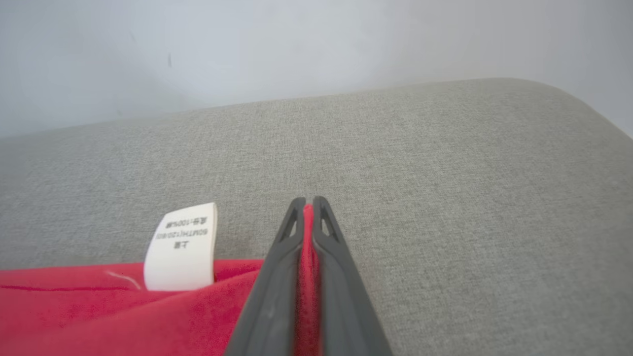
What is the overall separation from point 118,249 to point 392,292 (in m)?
0.155

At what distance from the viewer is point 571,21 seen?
339 mm

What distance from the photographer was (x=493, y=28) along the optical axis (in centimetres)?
34.3

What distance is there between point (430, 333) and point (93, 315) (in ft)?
0.508

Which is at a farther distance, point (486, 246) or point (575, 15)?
point (575, 15)

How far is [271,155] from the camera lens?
7.49 inches

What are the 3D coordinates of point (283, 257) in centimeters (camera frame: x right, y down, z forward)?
(-1.0, 2.5, 7.6)

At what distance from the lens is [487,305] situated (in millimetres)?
107

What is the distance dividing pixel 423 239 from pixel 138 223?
17.1 centimetres

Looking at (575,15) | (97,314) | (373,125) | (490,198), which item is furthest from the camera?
(575,15)

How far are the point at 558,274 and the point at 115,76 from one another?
499 mm

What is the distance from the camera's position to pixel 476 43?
0.356 metres

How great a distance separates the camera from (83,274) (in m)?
0.119

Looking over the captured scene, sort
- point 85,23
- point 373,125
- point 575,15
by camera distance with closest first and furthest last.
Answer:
point 373,125 → point 85,23 → point 575,15

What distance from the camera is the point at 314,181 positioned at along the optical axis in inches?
6.57

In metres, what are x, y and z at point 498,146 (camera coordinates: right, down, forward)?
(0.135, -0.024, 0.182)

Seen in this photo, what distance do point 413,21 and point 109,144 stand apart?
37.6 cm

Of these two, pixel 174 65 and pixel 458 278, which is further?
pixel 174 65

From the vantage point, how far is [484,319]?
103 mm

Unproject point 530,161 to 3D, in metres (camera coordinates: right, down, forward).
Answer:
(0.150, -0.012, 0.170)

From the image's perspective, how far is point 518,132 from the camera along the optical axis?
193 mm

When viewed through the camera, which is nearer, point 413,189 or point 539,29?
point 413,189

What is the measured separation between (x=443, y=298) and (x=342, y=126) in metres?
0.147
